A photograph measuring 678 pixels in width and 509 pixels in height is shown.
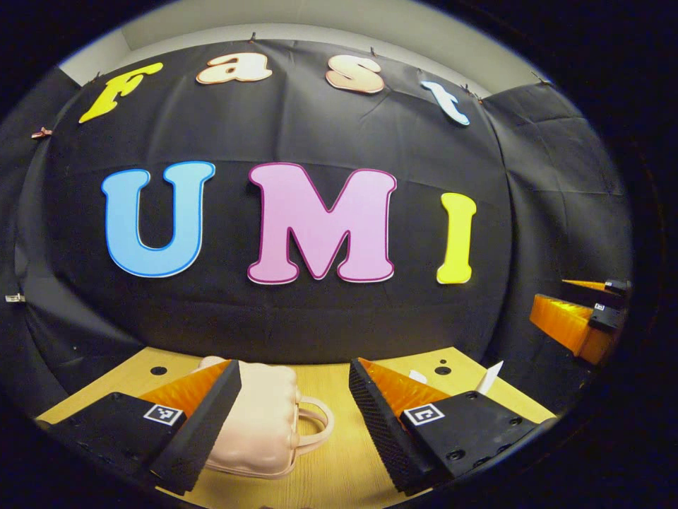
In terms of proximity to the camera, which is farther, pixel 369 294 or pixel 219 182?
pixel 369 294

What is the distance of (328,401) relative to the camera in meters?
0.446

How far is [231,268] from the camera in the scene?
476 millimetres

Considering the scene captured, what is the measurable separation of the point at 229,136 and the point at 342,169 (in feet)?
0.974

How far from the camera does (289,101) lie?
480 millimetres

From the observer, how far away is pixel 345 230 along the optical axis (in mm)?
536

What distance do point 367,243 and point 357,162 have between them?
235 mm

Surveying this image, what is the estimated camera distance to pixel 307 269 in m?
0.527

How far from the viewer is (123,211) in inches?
14.10

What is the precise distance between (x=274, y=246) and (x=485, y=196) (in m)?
0.732

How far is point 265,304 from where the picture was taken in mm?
512

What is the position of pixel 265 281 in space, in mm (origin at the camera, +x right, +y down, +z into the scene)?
(-167, 69, 499)

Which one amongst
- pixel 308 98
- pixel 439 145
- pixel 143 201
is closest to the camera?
pixel 143 201

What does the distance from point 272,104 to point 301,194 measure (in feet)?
1.016

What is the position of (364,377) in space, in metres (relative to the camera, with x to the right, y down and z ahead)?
(0.017, 0.076, 0.108)

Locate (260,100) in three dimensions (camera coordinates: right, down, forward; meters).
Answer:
(-0.185, -0.476, 0.457)

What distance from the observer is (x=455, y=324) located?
26.83 inches

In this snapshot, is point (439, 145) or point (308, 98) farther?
point (439, 145)

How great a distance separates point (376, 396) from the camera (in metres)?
0.087

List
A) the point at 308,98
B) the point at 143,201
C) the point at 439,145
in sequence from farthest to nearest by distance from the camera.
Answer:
the point at 439,145 > the point at 308,98 > the point at 143,201

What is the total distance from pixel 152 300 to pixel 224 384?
0.538 metres

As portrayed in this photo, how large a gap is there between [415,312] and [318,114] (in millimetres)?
677
